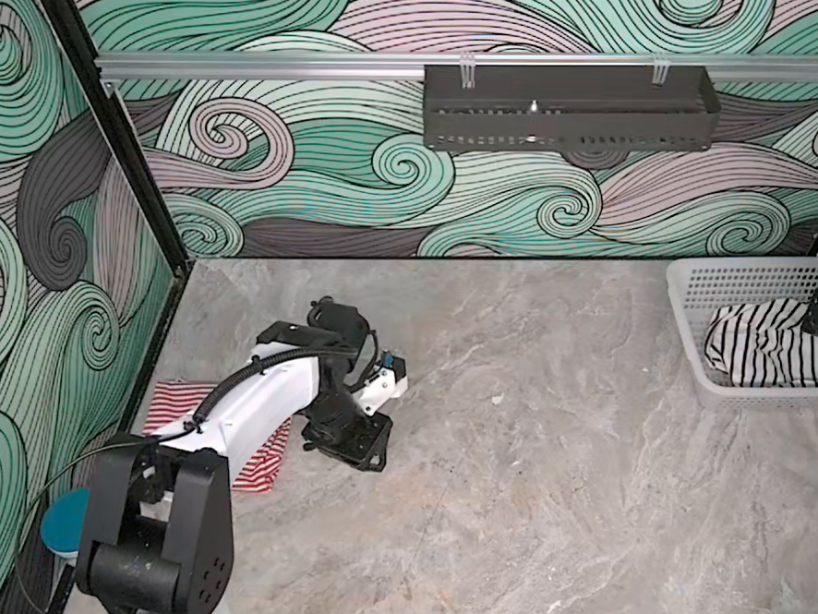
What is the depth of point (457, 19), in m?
0.935
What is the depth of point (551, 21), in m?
0.939
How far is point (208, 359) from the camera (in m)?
1.086
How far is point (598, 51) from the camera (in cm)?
97.1
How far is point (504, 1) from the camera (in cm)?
91.2
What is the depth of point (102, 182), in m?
1.032
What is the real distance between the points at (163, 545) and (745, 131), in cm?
99.9
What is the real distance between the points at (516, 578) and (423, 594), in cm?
12.2
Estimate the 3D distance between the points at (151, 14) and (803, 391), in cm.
107.0
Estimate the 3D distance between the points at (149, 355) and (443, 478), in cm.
57.8
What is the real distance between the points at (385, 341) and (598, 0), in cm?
60.5
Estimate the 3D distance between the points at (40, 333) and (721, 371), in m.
0.976
